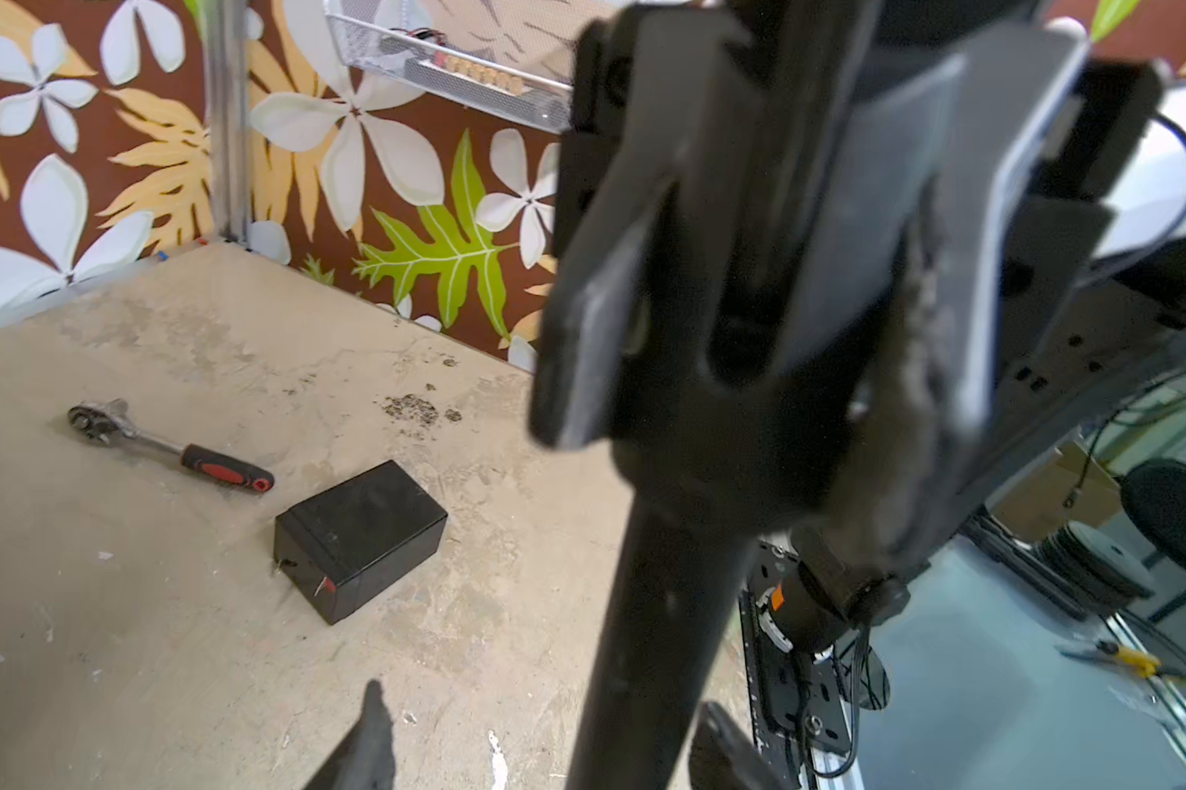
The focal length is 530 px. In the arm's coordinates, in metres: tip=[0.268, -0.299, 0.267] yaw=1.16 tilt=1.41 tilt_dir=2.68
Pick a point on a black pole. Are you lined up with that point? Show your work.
Black pole: at (641, 667)
Going straight down, the gripper lands at: (550, 735)
Offset right in the picture ≈ 0.002 m
Offset up in the picture ≈ -0.007 m (as if seen from straight overhead; perspective puts the point's pixel above the landing spot)
Picture right, in the arm's axes = (cos(yaw), sin(yaw)) = (cos(1.16), sin(1.16)) = (0.399, 0.917)
Picture up, in the arm's axes = (-sin(yaw), cos(yaw)) = (-0.917, 0.399)
Move = offset right * picture right + offset up * picture up = 0.002 * (0.399, 0.917) + (-0.007) * (-0.917, 0.399) = (0.007, -0.001) m
Target = tip + move = (0.268, -0.299) + (0.007, -0.001) = (0.275, -0.300) m
Length of the move = sqrt(0.007^2 + (-0.001)^2) = 0.007 m
Lined up (within 0.02 m)? 0.007 < 0.02, so yes
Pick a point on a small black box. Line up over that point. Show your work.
Small black box: at (360, 536)
Going straight down, the gripper lands at: (550, 735)
Offset right in the picture ≈ -0.075 m
Offset up in the picture ≈ 0.208 m
Picture right, in the arm's axes = (cos(yaw), sin(yaw)) = (cos(1.16), sin(1.16)) = (0.399, 0.917)
Picture up, in the arm's axes = (-sin(yaw), cos(yaw)) = (-0.917, 0.399)
Move = offset right * picture right + offset up * picture up = -0.075 * (0.399, 0.917) + 0.208 * (-0.917, 0.399) = (-0.221, 0.014) m
Target = tip + move = (0.268, -0.299) + (-0.221, 0.014) = (0.047, -0.285) m
Length of the move = sqrt((-0.221)^2 + 0.014^2) = 0.221 m
Lined up already (within 0.02 m)? 0.221 >= 0.02, so no
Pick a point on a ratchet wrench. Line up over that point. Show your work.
Ratchet wrench: at (170, 450)
Going straight down, the gripper lands at: (550, 735)
Offset right in the picture ≈ -0.236 m
Offset up in the picture ≈ 0.274 m
Picture right, in the arm's axes = (cos(yaw), sin(yaw)) = (cos(1.16), sin(1.16)) = (0.399, 0.917)
Picture up, in the arm's axes = (-sin(yaw), cos(yaw)) = (-0.917, 0.399)
Move = offset right * picture right + offset up * picture up = -0.236 * (0.399, 0.917) + 0.274 * (-0.917, 0.399) = (-0.345, -0.107) m
Target = tip + move = (0.268, -0.299) + (-0.345, -0.107) = (-0.077, -0.406) m
Length of the move = sqrt((-0.345)^2 + (-0.107)^2) = 0.361 m
Lined up already (within 0.02 m)? 0.361 >= 0.02, so no
